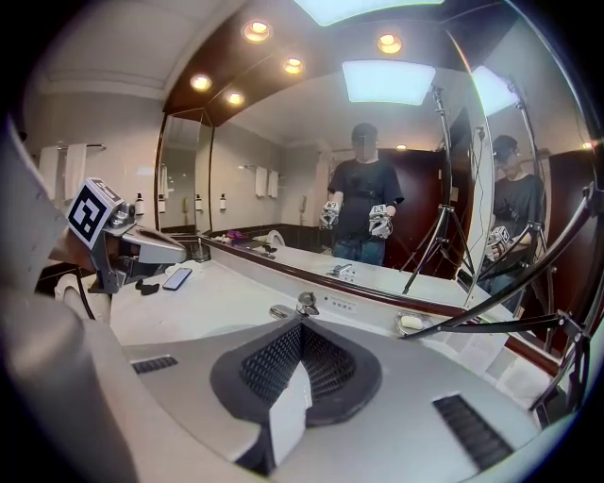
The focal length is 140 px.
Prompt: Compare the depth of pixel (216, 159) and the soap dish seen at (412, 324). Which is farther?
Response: Pixel (216, 159)

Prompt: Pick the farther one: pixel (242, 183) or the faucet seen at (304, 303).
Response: Pixel (242, 183)

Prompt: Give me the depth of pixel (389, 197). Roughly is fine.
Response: About 866 mm

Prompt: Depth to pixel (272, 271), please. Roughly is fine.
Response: About 559 mm

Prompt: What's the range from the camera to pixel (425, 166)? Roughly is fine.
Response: About 1141 mm

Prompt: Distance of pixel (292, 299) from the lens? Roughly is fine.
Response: About 530 mm

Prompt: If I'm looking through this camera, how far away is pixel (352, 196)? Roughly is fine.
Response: About 982 mm

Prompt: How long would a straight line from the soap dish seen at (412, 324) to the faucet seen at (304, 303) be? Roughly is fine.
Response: About 291 mm

